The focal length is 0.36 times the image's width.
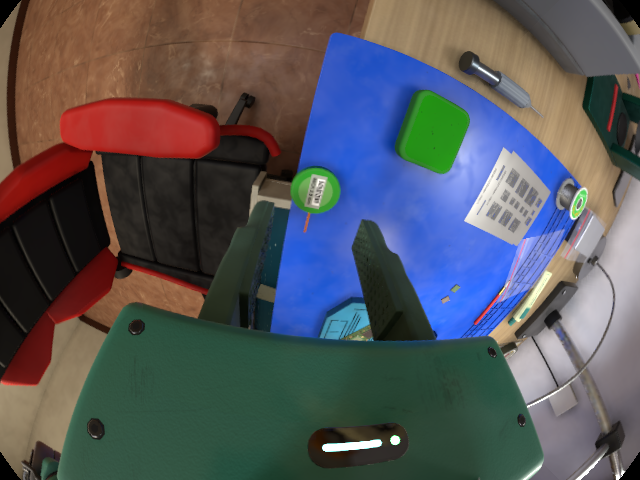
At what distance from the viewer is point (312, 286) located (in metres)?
0.23

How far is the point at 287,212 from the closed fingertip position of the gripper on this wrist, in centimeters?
15.0

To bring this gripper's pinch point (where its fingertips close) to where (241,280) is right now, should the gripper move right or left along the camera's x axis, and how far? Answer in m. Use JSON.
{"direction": "left", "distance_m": 0.023}

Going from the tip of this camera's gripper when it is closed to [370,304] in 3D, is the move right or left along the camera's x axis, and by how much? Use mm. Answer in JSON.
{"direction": "right", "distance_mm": 26}

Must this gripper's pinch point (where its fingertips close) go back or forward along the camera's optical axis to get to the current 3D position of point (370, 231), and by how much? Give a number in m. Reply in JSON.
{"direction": "back", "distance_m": 0.021}

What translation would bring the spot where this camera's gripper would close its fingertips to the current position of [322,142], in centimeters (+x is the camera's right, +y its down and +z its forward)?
(0.5, -5.5, 0.7)

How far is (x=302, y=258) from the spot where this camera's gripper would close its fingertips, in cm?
7.3

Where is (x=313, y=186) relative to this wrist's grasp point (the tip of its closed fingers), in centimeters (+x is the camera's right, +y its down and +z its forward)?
(-0.2, -2.5, 1.9)

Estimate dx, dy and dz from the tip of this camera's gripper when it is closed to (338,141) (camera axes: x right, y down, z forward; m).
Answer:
(0.016, -0.056, 0.007)

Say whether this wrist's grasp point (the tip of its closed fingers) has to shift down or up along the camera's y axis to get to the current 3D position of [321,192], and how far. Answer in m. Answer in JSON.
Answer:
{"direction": "up", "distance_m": 0.021}

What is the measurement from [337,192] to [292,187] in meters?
0.03

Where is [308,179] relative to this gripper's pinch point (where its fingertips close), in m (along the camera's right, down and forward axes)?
(-0.005, -0.030, 0.016)

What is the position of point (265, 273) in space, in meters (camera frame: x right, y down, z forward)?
(-0.084, 0.052, 0.347)

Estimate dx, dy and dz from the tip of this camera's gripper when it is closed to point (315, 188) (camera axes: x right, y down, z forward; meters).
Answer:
(0.000, -0.024, 0.020)

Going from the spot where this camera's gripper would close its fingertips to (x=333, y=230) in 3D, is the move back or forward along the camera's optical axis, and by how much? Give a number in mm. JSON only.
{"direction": "forward", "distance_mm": 49}

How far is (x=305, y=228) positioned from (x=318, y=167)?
0.05m

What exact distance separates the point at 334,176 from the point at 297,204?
35 mm

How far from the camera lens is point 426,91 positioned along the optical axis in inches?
4.70

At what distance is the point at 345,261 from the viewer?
21.5 cm

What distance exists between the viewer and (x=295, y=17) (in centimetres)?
55.8
